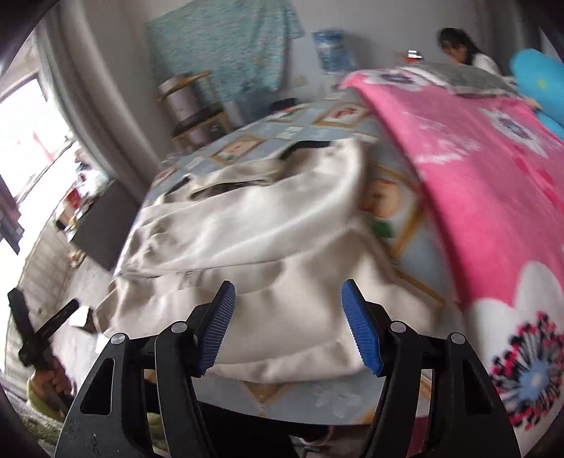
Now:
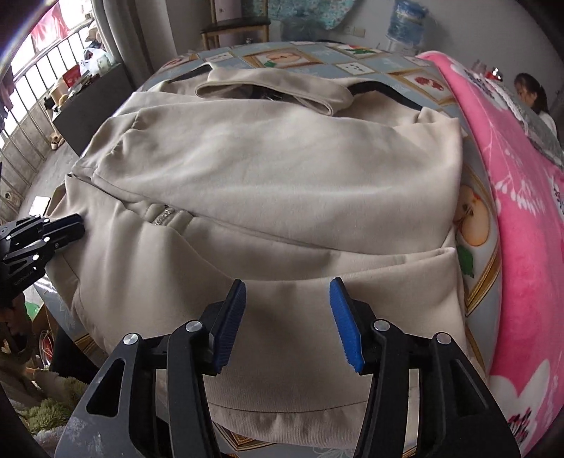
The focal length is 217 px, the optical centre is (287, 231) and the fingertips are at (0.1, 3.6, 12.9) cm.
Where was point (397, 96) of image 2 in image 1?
[314, 144]
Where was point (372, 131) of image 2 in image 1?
[296, 182]
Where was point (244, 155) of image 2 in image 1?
[227, 229]
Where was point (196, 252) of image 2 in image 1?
[212, 290]
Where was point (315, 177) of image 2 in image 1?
[266, 225]
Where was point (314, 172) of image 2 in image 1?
[265, 223]
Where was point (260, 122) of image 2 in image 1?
[231, 206]
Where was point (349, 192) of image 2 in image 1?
[284, 226]
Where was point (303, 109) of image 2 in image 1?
[254, 187]
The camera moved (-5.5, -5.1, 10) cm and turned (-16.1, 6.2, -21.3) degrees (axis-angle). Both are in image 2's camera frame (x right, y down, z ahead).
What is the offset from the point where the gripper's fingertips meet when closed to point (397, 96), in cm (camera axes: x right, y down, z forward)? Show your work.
Match in image 1: (314, 144)
Lens distortion: too large to triangulate
Depth ≈ 21.2 cm
Right of the camera ≈ 14.0 cm
Down from the camera ≈ -17.3 cm
Offset = (right, down, depth) − fingertips = (14.0, -17.3, 21.2) − (0.1, 3.6, 12.9) = (13.9, -20.9, 8.3) cm
Between the fingers? no
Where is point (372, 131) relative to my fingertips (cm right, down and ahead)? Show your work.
Match in image 1: (296, 182)
Lens distortion: too large to triangulate
Depth ≈ 17.5 cm
Right of the camera ≈ 7.8 cm
Down from the camera ≈ -9.3 cm
Offset = (right, down, depth) − fingertips = (7.8, -9.3, 17.5) − (0.1, 3.6, 12.9) = (7.7, -12.9, 4.6) cm
Between the fingers? no
